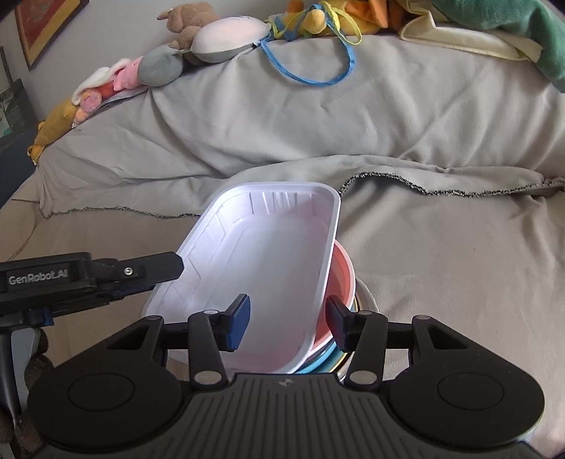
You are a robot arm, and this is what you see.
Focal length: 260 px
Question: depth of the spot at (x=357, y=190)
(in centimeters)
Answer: 45.2 centimeters

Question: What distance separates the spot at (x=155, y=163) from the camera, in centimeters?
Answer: 65.4 centimeters

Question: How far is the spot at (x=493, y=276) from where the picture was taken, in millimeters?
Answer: 274 millimeters

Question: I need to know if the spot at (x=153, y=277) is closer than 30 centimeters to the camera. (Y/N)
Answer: Y

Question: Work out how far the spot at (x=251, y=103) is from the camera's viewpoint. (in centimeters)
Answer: 48.8 centimeters

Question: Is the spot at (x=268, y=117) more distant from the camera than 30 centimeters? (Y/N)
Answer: Y

